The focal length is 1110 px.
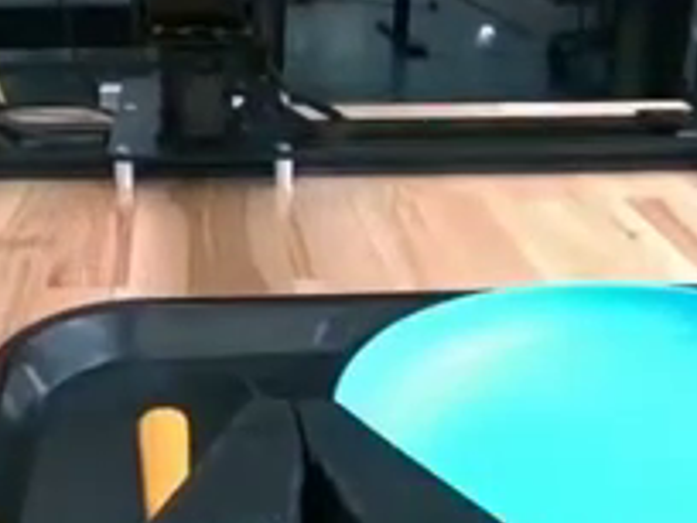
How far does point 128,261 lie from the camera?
1.984ft

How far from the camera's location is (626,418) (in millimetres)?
461

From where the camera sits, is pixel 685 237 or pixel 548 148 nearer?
pixel 685 237

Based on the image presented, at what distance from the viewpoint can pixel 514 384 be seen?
0.466 meters

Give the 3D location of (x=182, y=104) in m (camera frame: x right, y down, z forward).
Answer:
(-0.113, -0.106, 0.740)

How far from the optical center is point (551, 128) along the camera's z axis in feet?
2.738

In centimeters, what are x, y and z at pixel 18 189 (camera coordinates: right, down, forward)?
(-21.6, -4.7, 70.2)

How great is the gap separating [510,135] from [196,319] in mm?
378

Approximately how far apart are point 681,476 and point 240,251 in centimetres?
28.3

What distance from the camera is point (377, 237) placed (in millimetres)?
654

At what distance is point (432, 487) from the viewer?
0.085 m

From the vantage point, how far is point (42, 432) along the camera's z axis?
1.425ft

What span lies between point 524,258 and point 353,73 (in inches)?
128.99

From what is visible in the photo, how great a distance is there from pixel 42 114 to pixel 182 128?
17.1 centimetres

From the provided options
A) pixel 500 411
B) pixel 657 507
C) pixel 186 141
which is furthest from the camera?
pixel 186 141

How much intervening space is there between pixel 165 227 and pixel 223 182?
8.6 centimetres

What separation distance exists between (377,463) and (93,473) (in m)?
0.344

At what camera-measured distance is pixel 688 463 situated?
1.445ft

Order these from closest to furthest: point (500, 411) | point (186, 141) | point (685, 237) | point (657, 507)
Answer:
point (657, 507)
point (500, 411)
point (685, 237)
point (186, 141)

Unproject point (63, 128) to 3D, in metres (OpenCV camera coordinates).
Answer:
(-0.206, -0.096, 0.775)

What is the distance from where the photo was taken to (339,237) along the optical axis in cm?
65.1

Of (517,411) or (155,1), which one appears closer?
(517,411)
